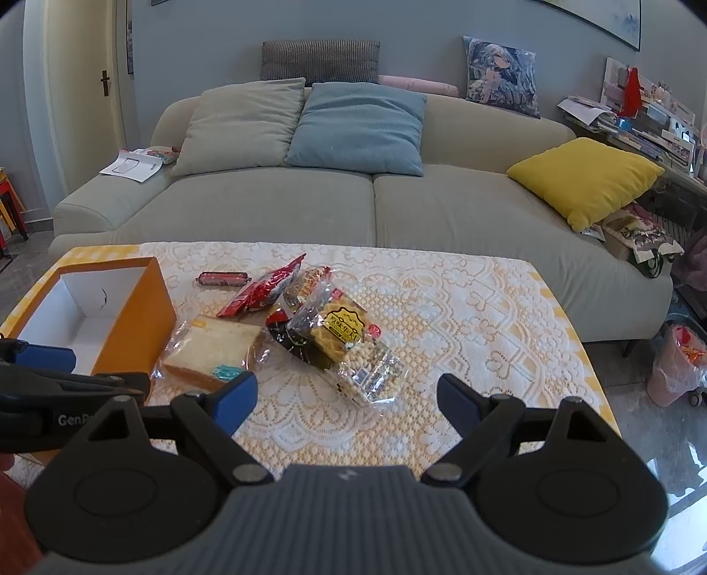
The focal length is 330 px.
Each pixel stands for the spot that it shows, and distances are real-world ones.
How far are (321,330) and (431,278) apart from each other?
0.265m

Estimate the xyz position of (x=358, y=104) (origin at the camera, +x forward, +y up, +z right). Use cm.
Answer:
(100.0, 66.7, 3.0)

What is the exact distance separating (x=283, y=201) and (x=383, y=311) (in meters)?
0.460

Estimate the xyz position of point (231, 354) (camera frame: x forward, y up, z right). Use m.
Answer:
(0.392, -0.069, -0.147)

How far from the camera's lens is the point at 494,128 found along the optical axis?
110.0 centimetres

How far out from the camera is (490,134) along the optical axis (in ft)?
3.625

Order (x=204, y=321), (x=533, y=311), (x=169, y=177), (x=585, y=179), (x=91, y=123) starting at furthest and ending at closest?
(x=91, y=123) > (x=169, y=177) > (x=585, y=179) > (x=533, y=311) > (x=204, y=321)

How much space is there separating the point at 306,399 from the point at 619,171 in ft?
3.432

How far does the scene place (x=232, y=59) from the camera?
1.128 metres

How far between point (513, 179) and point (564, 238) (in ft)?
1.315

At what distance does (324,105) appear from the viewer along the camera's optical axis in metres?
1.016

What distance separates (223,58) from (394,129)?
2.953ft

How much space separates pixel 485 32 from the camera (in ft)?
3.298

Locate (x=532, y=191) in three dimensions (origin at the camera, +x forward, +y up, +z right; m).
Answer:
(0.946, 0.357, 0.613)

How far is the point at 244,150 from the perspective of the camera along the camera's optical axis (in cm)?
96.8

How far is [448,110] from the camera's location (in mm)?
1099

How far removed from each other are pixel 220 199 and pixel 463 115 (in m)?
0.954

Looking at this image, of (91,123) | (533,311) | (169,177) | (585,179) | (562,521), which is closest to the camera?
(562,521)

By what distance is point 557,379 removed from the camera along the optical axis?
0.400 m

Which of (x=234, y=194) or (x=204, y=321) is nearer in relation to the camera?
(x=204, y=321)

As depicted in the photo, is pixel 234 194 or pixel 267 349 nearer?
pixel 267 349

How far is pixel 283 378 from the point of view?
0.401 metres
